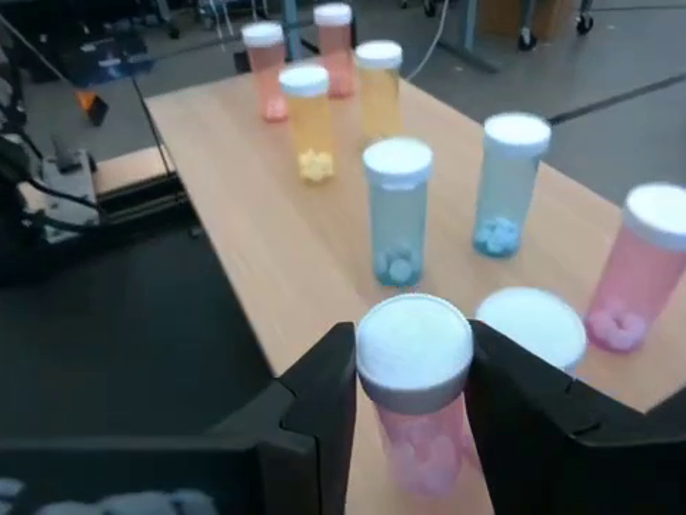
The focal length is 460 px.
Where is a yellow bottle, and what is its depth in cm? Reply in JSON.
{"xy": [303, 79], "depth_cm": 24.6}
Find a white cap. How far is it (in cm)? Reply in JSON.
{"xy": [413, 335], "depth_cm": 10.3}
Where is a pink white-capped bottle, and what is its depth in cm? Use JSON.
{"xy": [262, 35], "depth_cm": 30.5}
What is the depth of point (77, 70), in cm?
301.5
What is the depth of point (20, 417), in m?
0.334
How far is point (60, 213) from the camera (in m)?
0.468
